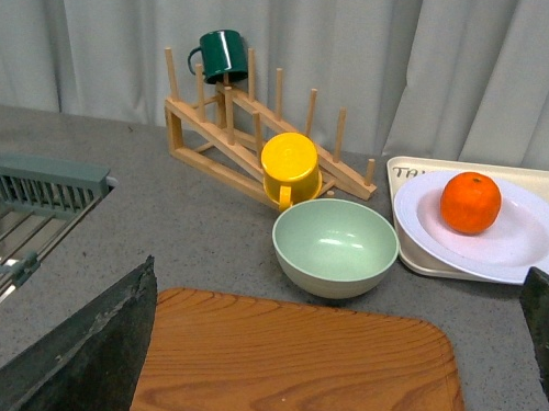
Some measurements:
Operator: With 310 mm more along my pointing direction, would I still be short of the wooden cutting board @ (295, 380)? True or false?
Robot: False.
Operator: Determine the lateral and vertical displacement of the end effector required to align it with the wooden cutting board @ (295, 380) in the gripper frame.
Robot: 9 mm left, 262 mm down.
